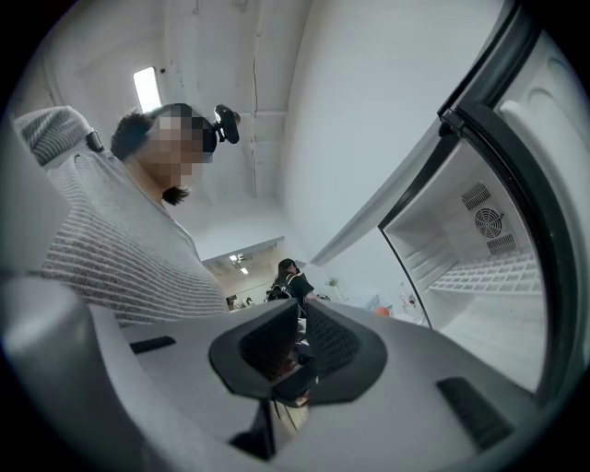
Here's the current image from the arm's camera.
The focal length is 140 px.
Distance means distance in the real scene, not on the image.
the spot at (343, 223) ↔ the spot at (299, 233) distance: 112 centimeters
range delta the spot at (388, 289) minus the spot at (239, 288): -277 centimeters
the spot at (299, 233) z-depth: 230 centimeters
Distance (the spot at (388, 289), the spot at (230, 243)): 232 centimeters
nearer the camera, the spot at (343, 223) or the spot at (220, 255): The spot at (343, 223)
